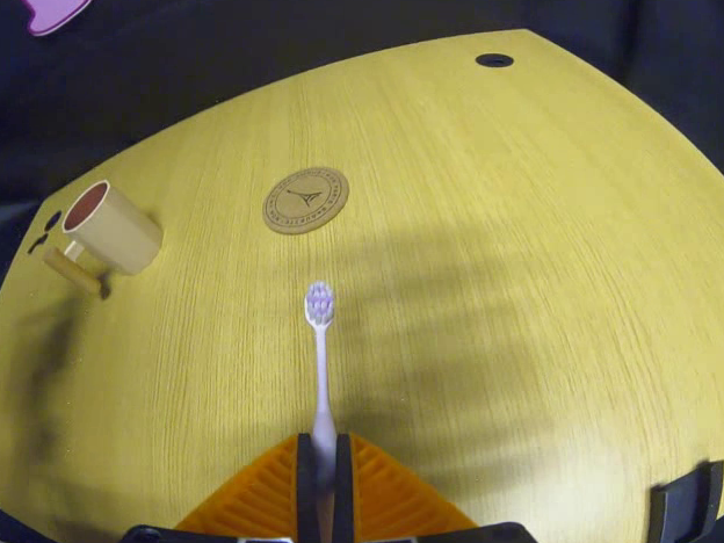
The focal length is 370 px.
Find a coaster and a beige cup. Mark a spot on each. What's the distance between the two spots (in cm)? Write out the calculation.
Coaster: at (305, 198), depth ~ 38.1 cm
Beige cup: at (111, 226), depth ~ 36.7 cm
Gap across the image ~ 21.6 cm
Depth gap = 38.1 - 36.7 = 1.4 cm
Straight-line distance = sqrt(gap across the image**2 + depth gap**2) = sqrt(21.6**2 + 1.4**2) = 21.6 cm
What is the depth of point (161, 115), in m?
0.59
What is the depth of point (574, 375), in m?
0.19
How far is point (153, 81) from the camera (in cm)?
50.5
